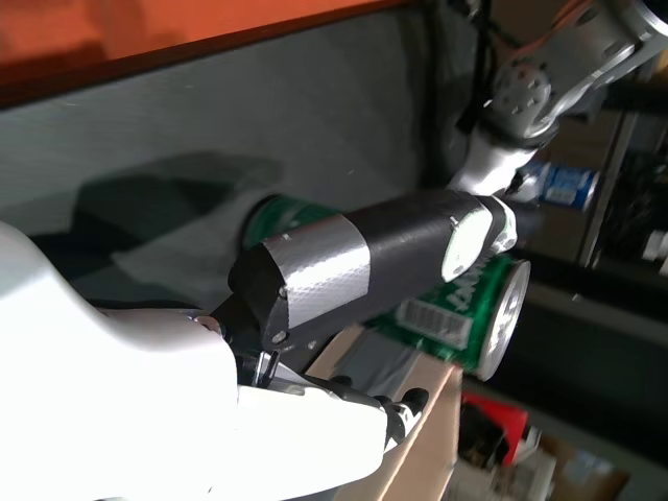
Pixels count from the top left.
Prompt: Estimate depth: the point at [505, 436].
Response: 71.9in.

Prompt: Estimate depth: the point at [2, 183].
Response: 4.9in.

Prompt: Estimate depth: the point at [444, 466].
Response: 16.1in.

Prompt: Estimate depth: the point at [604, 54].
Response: 10.2in.

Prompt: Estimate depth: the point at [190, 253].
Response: 7.5in.

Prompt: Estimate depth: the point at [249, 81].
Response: 7.5in.

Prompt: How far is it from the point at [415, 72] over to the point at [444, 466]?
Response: 14.5in.

